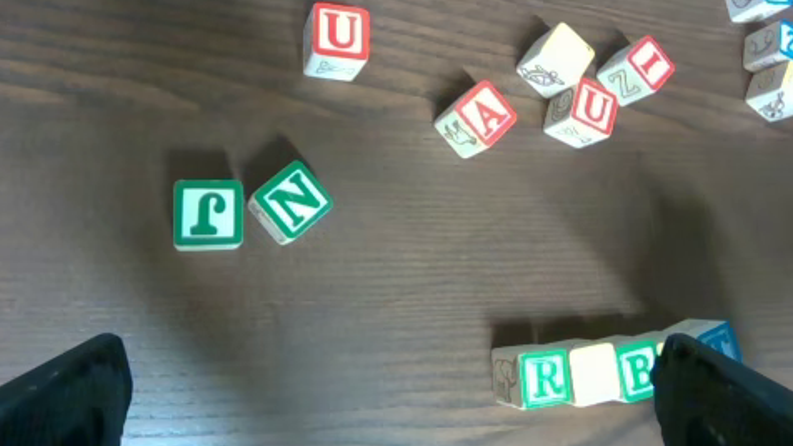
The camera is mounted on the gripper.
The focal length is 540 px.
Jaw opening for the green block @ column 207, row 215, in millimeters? 30 millimeters
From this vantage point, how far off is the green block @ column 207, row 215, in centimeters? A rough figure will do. 25 centimeters
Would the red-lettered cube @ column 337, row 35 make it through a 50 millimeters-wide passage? yes
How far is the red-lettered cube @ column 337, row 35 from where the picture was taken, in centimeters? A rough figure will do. 29 centimeters
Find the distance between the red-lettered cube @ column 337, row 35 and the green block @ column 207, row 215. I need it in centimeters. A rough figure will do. 11 centimeters
